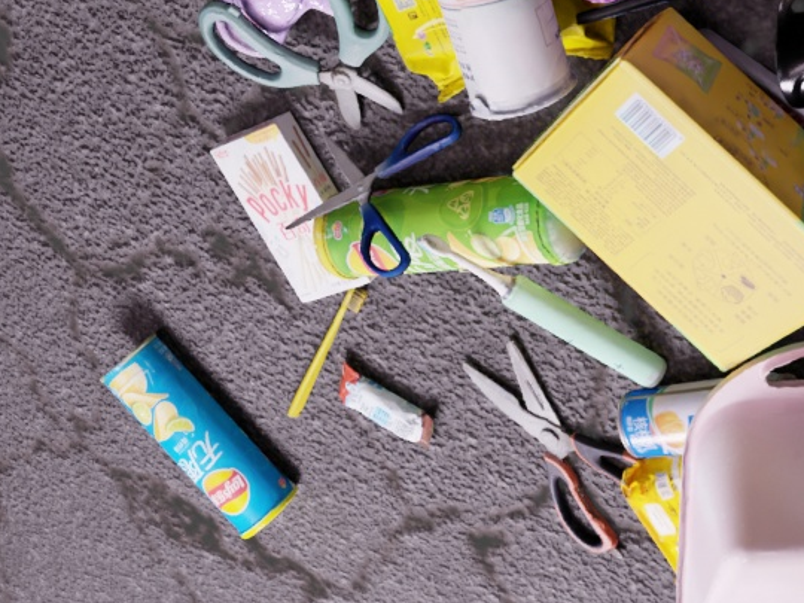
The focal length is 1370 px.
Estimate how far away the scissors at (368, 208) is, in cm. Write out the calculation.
Edge pixels: (290, 230), (438, 114)
Actual size parallel to the image plane ≈ 14.3 cm
Size in pixels = √((438 - 290)² + (230 - 114)²) = 188 px
Distance from the camera = focal length × actual size / size in pixels = 1370 × 14.3 / 188 = 104.2 cm
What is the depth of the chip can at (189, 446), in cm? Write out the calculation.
Edge pixels: (127, 356), (275, 517)
Actual size parallel to the image plane ≈ 21.3 cm
Size in pixels = √((275 - 127)² + (517 - 356)²) = 219 px
Distance from the camera = focal length × actual size / size in pixels = 1370 × 21.3 / 219 = 133.2 cm
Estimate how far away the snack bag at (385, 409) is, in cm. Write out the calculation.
Edge pixels: (340, 381), (431, 437)
Actual size parallel to the image plane ≈ 9.5 cm
Size in pixels = √((431 - 340)² + (437 - 381)²) = 107 px
Distance from the camera = focal length × actual size / size in pixels = 1370 × 9.5 / 107 = 121.6 cm
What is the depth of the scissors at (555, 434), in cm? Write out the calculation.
Edge pixels: (469, 358), (593, 552)
Actual size parallel to the image plane ≈ 19.2 cm
Size in pixels = √((593 - 469)² + (552 - 358)²) = 230 px
Distance from the camera = focal length × actual size / size in pixels = 1370 × 19.2 / 230 = 114.4 cm
